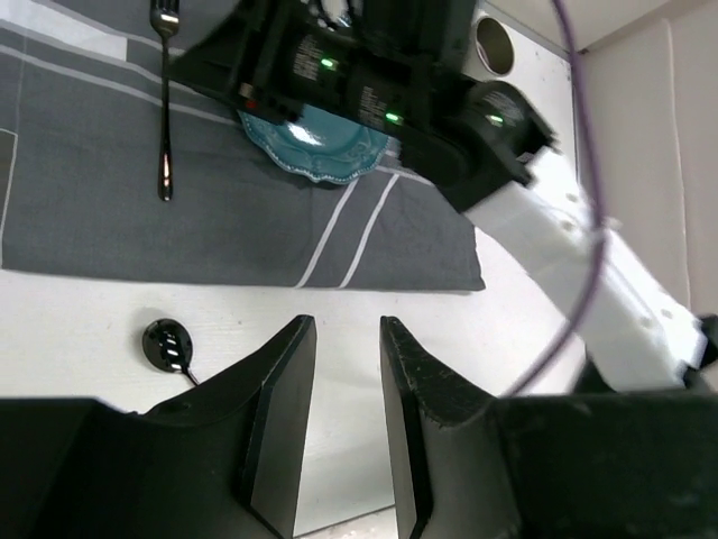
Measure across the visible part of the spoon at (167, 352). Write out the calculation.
Physical size: about 3.8 cm
Endpoints: (145, 356), (192, 349)
Size in pixels = sqrt((192 - 145)^2 + (356 - 349)^2) = 48 px
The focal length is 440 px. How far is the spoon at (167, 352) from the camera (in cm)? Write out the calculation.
Depth = focal length * physical size / size in pixels = 440 * 3.8 / 48 = 34.8 cm
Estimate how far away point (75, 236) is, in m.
0.34
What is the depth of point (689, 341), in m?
0.30
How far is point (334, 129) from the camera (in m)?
0.49
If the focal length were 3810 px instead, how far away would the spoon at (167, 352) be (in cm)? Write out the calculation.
Depth = focal length * physical size / size in pixels = 3810 * 3.8 / 48 = 301.6 cm
